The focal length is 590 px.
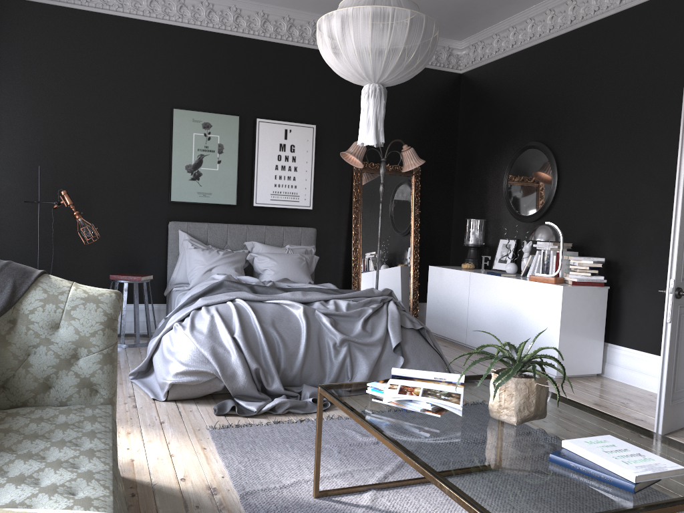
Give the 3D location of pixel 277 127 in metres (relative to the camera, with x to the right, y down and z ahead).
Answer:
(-0.79, -1.72, 7.23)

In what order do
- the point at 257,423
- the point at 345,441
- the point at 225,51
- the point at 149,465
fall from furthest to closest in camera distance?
the point at 225,51 > the point at 257,423 > the point at 345,441 > the point at 149,465

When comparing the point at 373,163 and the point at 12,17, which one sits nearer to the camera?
the point at 12,17

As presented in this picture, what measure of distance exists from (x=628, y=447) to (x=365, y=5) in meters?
2.73

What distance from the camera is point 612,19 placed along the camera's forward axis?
579 cm

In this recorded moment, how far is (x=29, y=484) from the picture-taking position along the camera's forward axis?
1.91 meters

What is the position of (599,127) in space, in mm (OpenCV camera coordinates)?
(2570, -1408, 5911)

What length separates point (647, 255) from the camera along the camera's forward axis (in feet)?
17.6

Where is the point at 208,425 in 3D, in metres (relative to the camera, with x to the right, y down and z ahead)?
(-0.87, 1.02, 3.85)

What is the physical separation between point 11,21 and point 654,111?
21.0 ft

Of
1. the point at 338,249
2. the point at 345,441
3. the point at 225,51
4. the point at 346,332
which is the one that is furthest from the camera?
the point at 338,249

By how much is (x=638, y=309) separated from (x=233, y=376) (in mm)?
3724

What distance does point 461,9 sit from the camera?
22.5 ft

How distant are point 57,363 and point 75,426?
434mm

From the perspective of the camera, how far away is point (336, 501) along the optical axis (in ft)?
9.34

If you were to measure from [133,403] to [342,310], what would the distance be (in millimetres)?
1779

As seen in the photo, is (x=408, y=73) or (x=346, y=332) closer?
(x=408, y=73)

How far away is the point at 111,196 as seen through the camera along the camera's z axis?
21.8 ft

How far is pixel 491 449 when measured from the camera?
2093 millimetres

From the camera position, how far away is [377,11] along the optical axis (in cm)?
338

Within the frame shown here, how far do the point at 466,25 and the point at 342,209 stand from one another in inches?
109

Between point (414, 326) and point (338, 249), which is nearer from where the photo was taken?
point (414, 326)

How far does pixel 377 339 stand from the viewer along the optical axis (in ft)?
15.8
